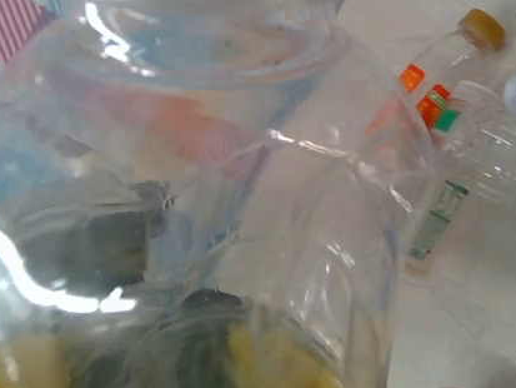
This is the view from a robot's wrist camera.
Q: If the brown cap near (x=477, y=25) were pushed sideways toward the image's nearest edge, would it go left or right?
A: Right
Q: To find the brown cap near (x=477, y=25) in a copy of this photo flipped top-to-bottom, should you look on the left or right?
A: Right
